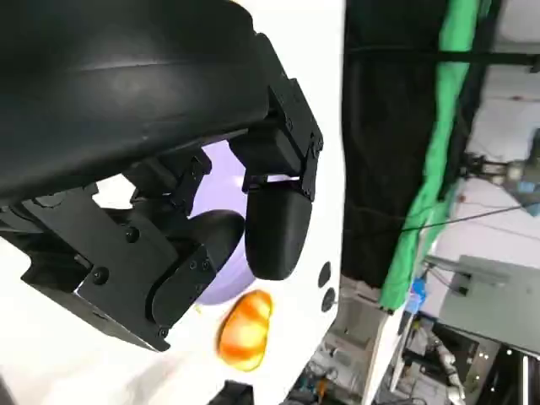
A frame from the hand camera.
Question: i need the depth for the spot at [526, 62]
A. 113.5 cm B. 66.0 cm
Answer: B.

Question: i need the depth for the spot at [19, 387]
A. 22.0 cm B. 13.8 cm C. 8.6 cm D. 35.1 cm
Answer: A.

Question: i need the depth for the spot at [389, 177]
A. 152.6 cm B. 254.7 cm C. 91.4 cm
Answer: C.

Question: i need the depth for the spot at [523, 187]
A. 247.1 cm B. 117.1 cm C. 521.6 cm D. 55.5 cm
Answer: B.

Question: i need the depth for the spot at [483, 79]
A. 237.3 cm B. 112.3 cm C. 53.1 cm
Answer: B.

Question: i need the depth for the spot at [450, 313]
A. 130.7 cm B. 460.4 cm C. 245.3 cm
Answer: A.

